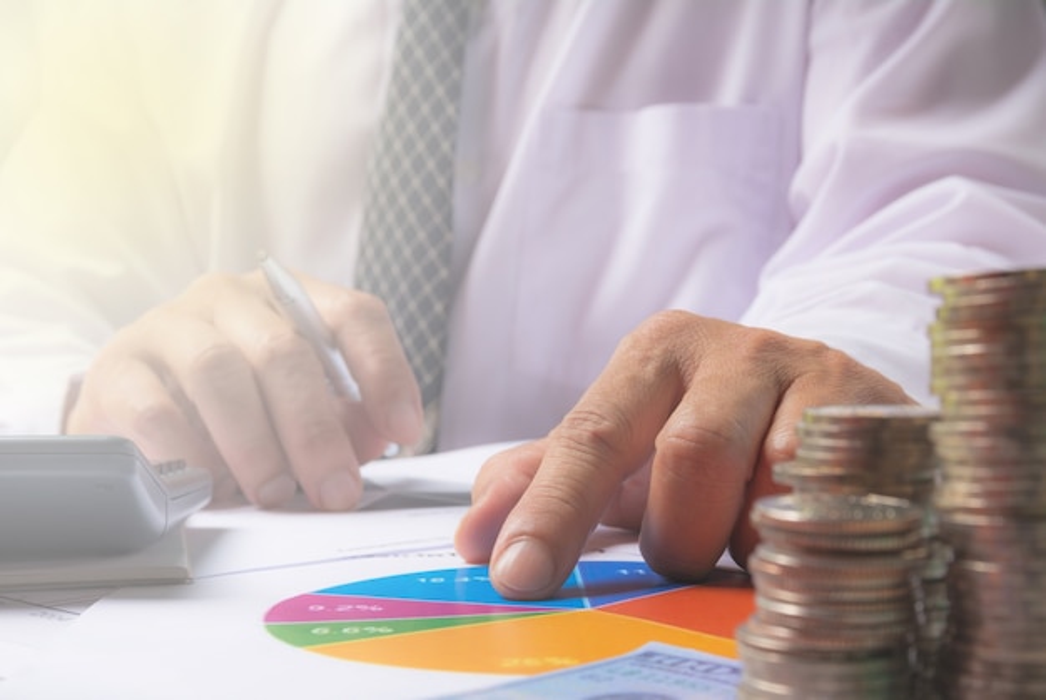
I'd like the distance from the camera to the white pen. Reply in plain English. 53.6 cm or so.
